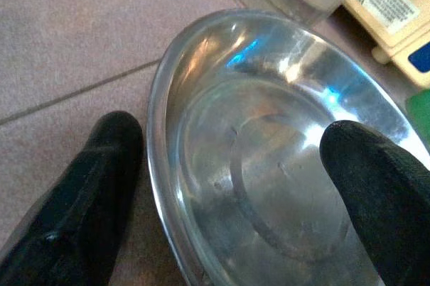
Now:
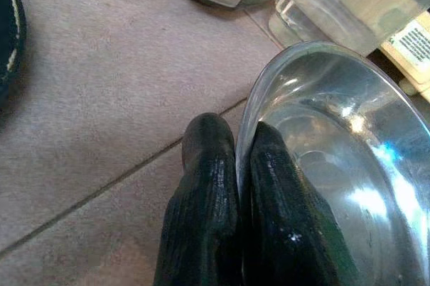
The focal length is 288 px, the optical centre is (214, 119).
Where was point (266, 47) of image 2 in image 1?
[221, 2]
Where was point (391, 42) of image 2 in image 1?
[361, 1]
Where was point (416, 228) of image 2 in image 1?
hidden
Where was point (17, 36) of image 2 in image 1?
out of view
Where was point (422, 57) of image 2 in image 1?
[393, 18]
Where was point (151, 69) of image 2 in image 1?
[68, 7]
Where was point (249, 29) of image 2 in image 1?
out of view
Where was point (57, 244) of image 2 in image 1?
out of view
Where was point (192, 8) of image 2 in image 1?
out of view
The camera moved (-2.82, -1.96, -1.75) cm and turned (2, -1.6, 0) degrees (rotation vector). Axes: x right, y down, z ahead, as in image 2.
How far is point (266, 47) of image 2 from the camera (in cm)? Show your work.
Match in image 1: (221, 2)
Lens distortion: small
With the camera's turn undone = (221, 2) rotated by (-2, 1.6, 0) degrees = (229, 13)
Parallax in x = 229 - 266 = -37 px
Pixels from centre = 229 - 214 = 15 px
Depth = (focal length * move right - pixels from centre * move ahead) / parallax = (288 * (-2.82) - 15 * (-1.75)) / (-37) = (-812.16 - (-26.25)) / (-37) = -785.91 / (-37) = 21.2 cm
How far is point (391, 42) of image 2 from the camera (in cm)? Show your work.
Match in image 1: (361, 1)
Lens distortion: small
With the camera's turn undone = (361, 1) rotated by (-2, 1.6, 0) degrees = (369, 11)
Parallax in y = 11 - 42 = -31 px
Pixels from centre = 11 - 119 = -108 px
Depth = (focal length * move down - pixels from centre * move ahead) / parallax = (288 * (-1.96) - (-108) * (-1.75)) / (-31) = (-564.48 - 189) / (-31) = -753.48 / (-31) = 24.3 cm
